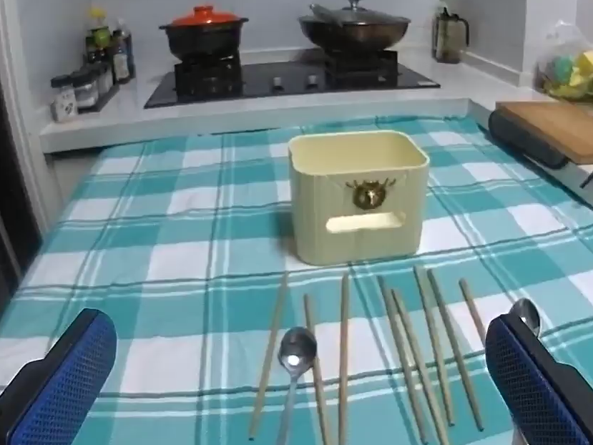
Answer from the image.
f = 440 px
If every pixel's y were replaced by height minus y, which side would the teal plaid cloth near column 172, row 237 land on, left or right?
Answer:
left
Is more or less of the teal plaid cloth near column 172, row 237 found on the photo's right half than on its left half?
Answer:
less
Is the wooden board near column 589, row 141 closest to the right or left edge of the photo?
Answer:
right
